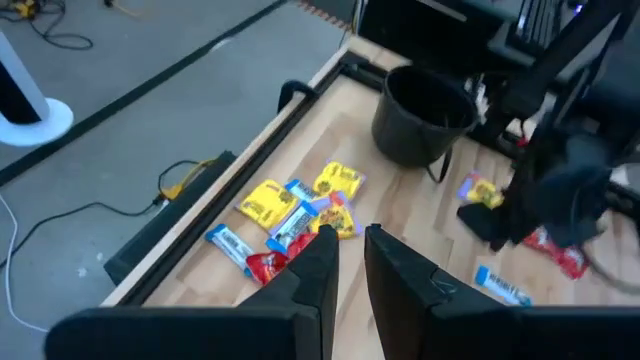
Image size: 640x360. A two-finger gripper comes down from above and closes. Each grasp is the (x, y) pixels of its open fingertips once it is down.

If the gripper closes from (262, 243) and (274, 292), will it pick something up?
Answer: Yes

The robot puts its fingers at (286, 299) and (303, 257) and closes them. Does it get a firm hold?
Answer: No

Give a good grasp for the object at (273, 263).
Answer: [[263, 250], [271, 285]]

